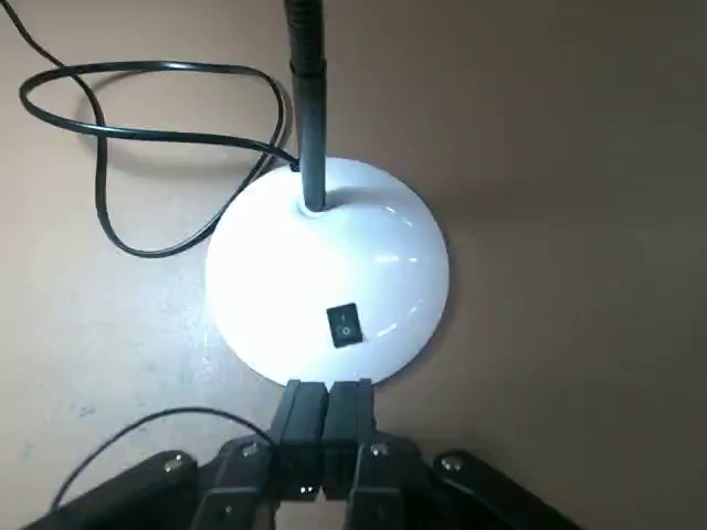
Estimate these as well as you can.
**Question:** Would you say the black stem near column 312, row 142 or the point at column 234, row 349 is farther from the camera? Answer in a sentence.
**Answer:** The point at column 234, row 349 lies farther out.

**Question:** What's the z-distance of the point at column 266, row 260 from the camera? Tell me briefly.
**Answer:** 24.2cm, roughly.

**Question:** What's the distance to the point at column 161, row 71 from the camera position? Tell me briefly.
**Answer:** Maybe 28.5cm.

